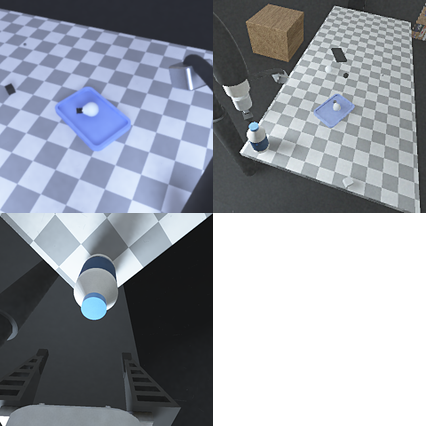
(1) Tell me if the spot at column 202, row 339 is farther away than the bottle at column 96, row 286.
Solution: Yes
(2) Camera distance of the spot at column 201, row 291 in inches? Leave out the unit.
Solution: 17.9
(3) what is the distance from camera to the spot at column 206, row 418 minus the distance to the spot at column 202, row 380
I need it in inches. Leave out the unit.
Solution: -1.6
